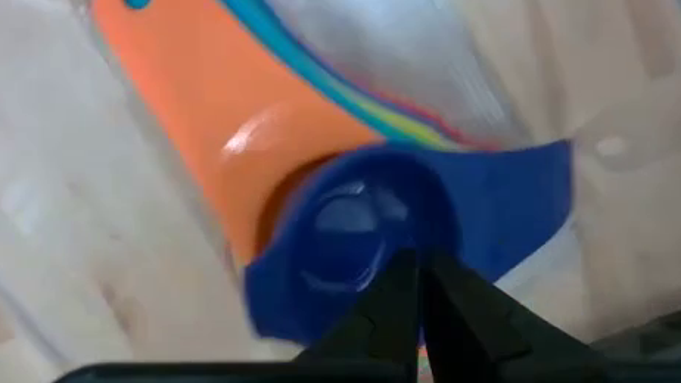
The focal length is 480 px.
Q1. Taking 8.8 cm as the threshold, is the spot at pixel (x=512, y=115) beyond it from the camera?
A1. yes

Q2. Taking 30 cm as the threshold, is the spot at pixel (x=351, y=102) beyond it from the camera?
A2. no

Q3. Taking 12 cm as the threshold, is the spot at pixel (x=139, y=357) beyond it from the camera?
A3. yes

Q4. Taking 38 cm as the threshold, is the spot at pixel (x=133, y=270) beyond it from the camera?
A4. no

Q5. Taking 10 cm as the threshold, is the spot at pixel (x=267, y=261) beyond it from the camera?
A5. yes

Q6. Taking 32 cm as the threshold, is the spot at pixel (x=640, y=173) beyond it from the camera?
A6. no

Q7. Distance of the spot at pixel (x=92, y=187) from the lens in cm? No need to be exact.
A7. 21 cm from the camera.

